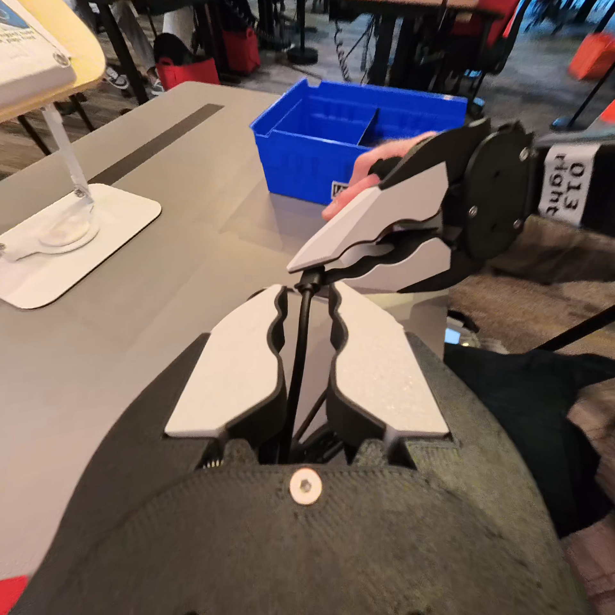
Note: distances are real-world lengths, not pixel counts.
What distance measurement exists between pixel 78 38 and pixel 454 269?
18.91 inches

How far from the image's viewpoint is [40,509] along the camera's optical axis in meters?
0.204

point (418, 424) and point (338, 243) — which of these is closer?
point (418, 424)

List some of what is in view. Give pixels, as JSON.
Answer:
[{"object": "black USB-C cable", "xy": [299, 349]}, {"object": "blue bin", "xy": [349, 143]}]

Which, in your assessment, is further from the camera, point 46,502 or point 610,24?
point 610,24

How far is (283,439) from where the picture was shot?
0.104 meters

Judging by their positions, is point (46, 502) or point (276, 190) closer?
point (46, 502)

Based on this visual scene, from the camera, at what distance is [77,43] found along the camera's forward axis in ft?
0.977

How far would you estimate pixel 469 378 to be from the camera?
12.63 inches

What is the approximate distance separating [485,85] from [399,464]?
13.316 ft

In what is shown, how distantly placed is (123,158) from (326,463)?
62.6 centimetres

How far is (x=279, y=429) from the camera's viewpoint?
77 mm

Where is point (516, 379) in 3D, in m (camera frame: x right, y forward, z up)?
(0.252, 0.312, -0.087)

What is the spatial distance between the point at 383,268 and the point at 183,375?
0.118 meters

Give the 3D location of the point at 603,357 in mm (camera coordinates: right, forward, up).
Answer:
(367, 319, -62)

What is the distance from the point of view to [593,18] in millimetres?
4038

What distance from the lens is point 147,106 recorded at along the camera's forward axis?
63.1 centimetres

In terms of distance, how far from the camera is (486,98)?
2549mm
